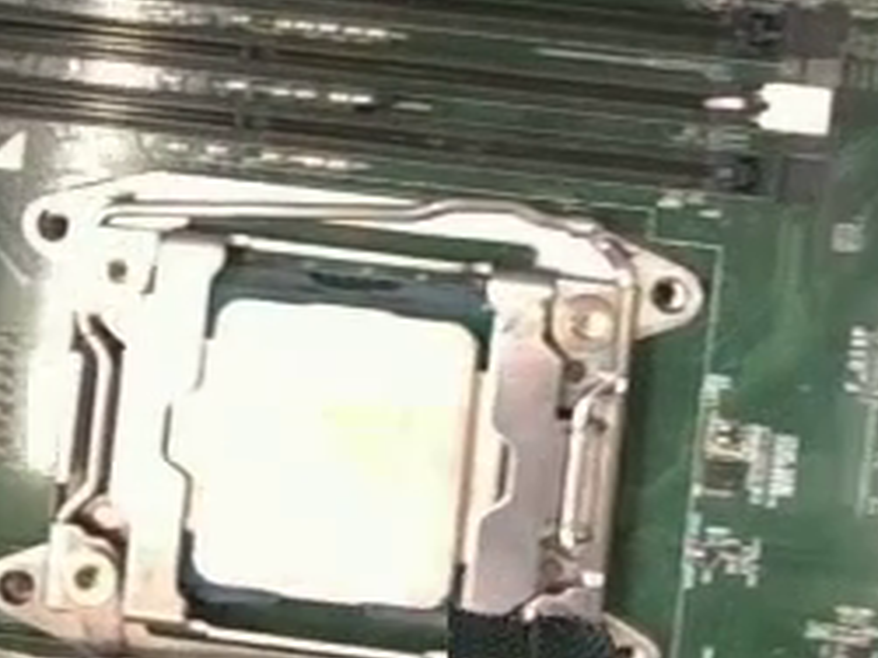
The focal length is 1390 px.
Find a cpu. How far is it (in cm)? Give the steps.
Pixel: (337, 421)
Edges: (171, 433), (466, 470)
Apparent size = √((466 − 171)² + (470 − 433)²) = 297 px
True size ≈ 4.4 cm
Depth = focal length × true size / apparent size = 1390 × 4.4 / 297 = 20.6 cm
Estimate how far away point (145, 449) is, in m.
0.21
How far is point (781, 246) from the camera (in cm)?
21.0
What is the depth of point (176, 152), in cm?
21.3
